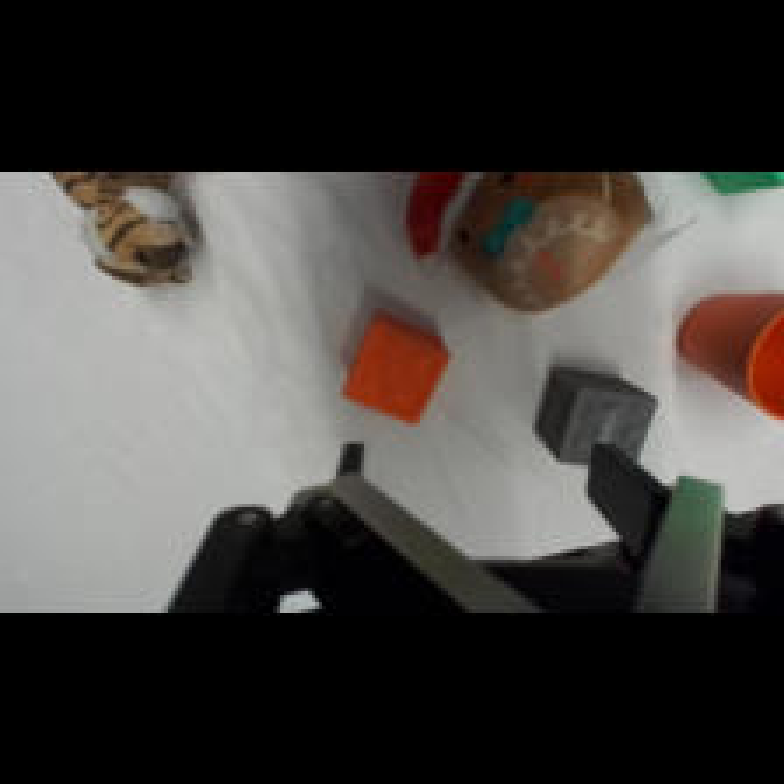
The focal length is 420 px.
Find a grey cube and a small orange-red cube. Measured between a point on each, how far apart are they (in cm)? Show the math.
Grey cube: pixel (582, 411), depth ≈ 29.1 cm
Small orange-red cube: pixel (397, 365), depth ≈ 28.0 cm
Gap in the image plane ≈ 13.1 cm
Depth gap = 29.1 - 28.0 = 1.1 cm
Distance = √(gap in the image plane² + depth gap²) = √(13.1² + 1.1²) = 13.1 cm
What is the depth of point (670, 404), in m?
0.34
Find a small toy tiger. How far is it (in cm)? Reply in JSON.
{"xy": [138, 236], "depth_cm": 24.8}
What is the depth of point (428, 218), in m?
0.26
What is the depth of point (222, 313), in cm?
31.7
